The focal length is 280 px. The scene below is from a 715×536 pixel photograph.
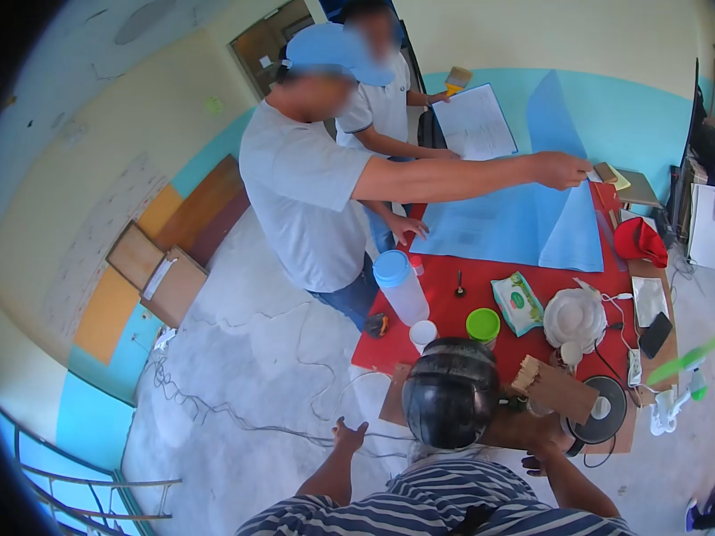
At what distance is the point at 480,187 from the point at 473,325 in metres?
0.352

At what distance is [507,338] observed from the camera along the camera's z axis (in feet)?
2.263

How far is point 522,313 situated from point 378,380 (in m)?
1.016

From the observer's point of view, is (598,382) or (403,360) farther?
(403,360)

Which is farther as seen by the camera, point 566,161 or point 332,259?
point 332,259

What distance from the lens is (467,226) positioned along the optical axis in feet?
3.338

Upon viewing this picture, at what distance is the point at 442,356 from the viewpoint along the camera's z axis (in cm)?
54.1

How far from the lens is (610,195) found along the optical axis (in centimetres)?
78.3

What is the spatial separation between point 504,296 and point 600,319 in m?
0.323

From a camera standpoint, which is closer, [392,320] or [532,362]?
[532,362]

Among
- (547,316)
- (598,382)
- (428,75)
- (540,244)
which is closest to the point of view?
(598,382)

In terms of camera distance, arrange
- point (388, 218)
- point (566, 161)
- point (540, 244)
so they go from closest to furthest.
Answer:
point (566, 161) < point (540, 244) < point (388, 218)

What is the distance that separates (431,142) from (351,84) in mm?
1167

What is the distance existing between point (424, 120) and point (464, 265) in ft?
3.616

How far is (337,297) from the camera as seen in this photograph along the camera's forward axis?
0.996 m

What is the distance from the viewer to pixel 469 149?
0.949 metres

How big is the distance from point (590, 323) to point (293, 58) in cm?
102.7

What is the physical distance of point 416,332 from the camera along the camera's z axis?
2.426 ft

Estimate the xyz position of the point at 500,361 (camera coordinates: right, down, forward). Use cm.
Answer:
(39.8, 26.8, 66.8)

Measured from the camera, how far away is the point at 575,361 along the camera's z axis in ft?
1.599

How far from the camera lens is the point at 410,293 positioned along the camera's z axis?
29.26 inches

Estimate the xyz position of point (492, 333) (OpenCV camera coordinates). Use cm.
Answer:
(33.4, 16.5, 61.4)

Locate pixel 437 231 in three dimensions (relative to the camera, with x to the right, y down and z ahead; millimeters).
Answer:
(318, -146, 1053)
